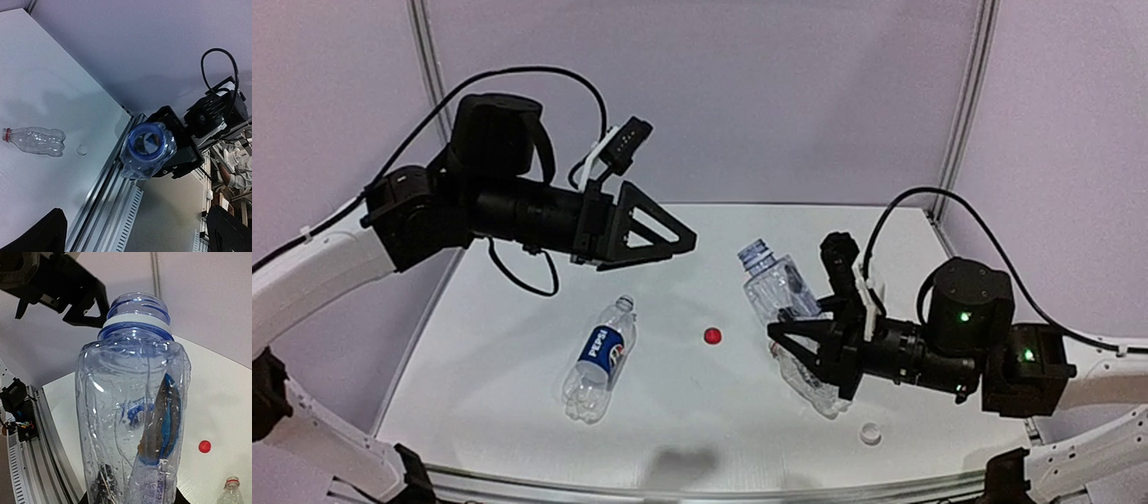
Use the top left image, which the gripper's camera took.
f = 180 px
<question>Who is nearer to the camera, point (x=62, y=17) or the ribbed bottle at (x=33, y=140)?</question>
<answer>The ribbed bottle at (x=33, y=140)</answer>
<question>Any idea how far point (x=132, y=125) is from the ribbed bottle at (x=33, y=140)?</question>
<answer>42.9 cm</answer>
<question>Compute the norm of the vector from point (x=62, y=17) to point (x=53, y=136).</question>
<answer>58.0 cm</answer>
